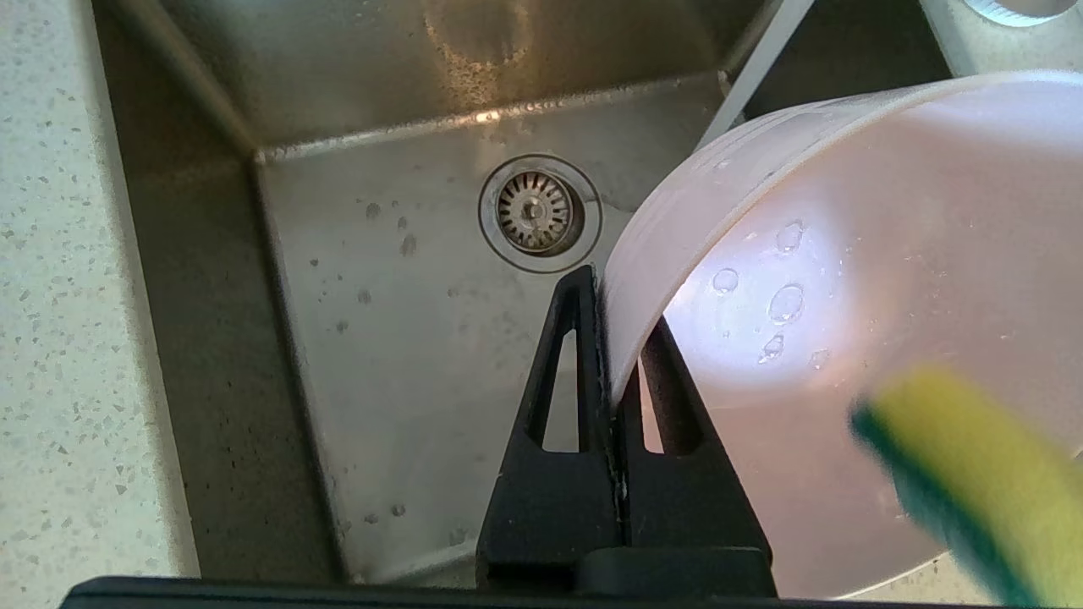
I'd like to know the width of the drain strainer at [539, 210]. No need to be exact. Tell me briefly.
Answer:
Roughly 4 inches.
